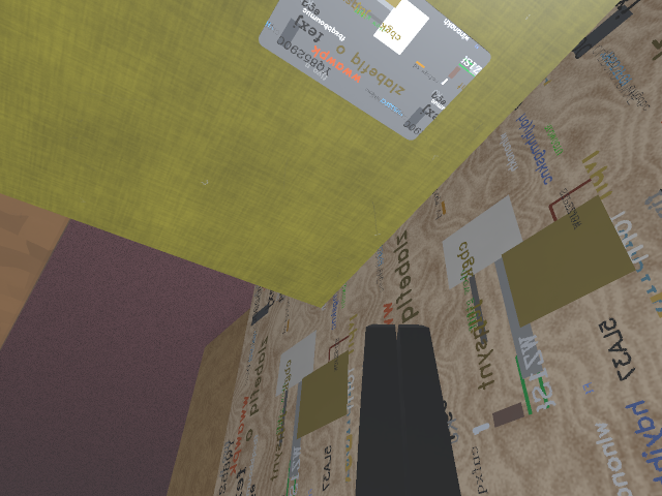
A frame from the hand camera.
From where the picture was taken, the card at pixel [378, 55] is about 20 cm away.
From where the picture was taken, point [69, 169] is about 26 cm away.
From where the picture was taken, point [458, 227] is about 55 cm away.
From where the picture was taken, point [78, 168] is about 26 cm away.
